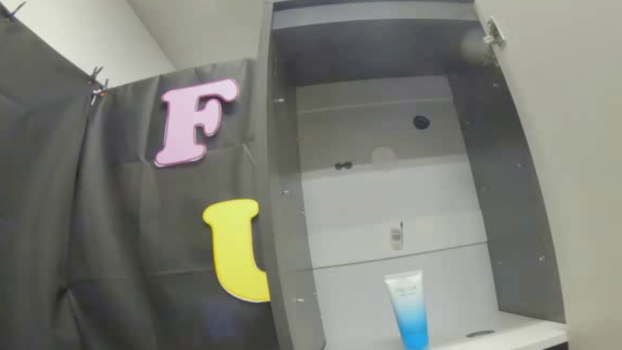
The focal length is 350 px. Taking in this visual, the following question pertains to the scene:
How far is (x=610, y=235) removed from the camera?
246 millimetres

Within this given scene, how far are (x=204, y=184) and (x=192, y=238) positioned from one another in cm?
19.3

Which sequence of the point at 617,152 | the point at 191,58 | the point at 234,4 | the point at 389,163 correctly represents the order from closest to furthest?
the point at 617,152
the point at 389,163
the point at 234,4
the point at 191,58

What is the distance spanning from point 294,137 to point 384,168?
0.208m

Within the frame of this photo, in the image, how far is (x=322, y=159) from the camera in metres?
0.745

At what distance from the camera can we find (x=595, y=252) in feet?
0.885

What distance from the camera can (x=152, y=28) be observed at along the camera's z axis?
2.263m

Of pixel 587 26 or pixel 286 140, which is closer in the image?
pixel 587 26

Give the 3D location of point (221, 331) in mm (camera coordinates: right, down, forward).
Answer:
(-283, 489, 874)

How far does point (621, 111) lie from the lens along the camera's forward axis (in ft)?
0.714

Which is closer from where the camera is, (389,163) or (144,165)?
(389,163)

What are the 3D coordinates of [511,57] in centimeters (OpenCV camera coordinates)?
(28.1, -21.0, 42.0)

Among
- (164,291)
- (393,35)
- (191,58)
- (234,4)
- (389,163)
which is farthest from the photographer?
(191,58)

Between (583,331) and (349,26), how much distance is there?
0.611 metres

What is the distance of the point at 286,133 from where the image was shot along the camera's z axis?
0.585 meters

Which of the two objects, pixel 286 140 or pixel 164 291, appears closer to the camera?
pixel 286 140

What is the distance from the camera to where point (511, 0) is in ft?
1.245

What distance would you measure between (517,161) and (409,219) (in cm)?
28.4

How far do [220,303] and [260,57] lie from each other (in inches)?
29.83

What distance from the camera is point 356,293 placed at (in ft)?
2.114

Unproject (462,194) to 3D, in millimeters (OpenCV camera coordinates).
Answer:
(326, 45, 687)

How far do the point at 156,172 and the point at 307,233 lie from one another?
0.661 meters

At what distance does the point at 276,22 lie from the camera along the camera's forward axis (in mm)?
516
